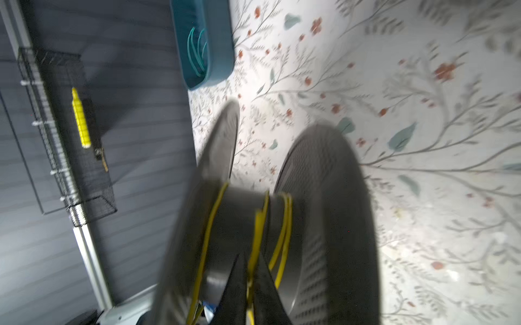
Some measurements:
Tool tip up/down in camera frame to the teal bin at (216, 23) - Up
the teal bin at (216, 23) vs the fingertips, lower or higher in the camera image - Higher
